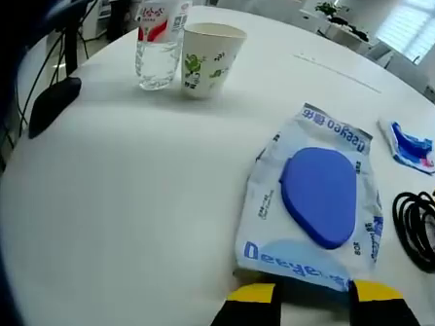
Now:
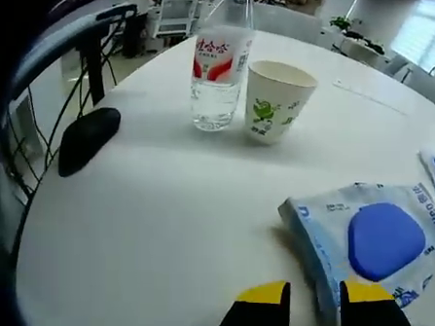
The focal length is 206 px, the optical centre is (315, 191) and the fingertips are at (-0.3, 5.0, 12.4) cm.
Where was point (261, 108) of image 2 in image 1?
[190, 62]
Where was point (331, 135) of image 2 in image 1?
[273, 94]
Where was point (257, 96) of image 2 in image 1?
[187, 52]
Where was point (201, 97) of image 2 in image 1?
[144, 58]
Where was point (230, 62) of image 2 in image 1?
[165, 23]
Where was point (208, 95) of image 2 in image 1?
[149, 56]
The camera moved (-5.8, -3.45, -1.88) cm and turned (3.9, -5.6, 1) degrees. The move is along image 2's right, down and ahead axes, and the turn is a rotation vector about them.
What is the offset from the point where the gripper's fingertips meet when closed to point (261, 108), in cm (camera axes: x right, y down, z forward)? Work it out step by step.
In image 1: (190, 62)
Lens distortion: too large to triangulate
Depth by eye ≈ 18.6 cm
Right of the camera ≈ -5.3 cm
Down from the camera ≈ -8.2 cm
Offset = (right, down, depth) - fingertips = (-5.3, -8.2, 18.6) - (-0.3, 5.0, 12.4) = (-5.0, -13.2, 6.2) cm
Between the fingers? no
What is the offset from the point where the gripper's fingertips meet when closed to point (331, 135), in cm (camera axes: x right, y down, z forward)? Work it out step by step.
In image 1: (273, 94)
Lens distortion: too large to triangulate
Depth by eye ≈ 28.8 cm
Right of the camera ≈ 2.3 cm
Down from the camera ≈ -8.1 cm
Offset = (right, down, depth) - fingertips = (2.3, -8.1, 28.8) - (-0.3, 5.0, 12.4) = (2.6, -13.1, 16.4) cm
Between the fingers? no
